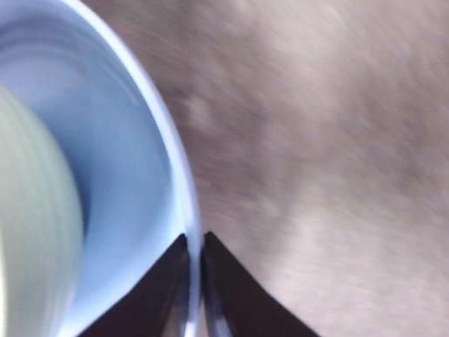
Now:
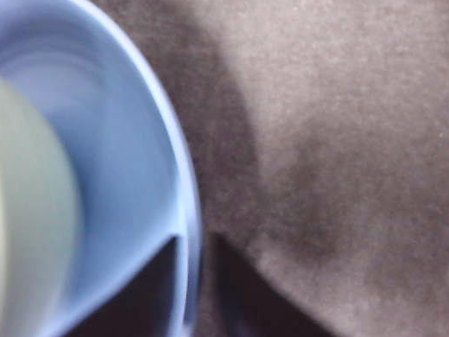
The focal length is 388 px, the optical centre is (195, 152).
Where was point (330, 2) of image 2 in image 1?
hidden
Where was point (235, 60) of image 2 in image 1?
out of view
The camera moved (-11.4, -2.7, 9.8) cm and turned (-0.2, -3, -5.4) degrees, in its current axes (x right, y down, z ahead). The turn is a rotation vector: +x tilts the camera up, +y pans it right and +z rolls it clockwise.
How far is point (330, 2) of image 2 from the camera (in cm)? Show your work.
In image 1: hidden, so can't triangulate
Estimated depth ~ 12.2 cm
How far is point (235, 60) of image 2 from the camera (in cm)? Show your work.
In image 1: out of view, so can't triangulate
Estimated depth ~ 13.6 cm
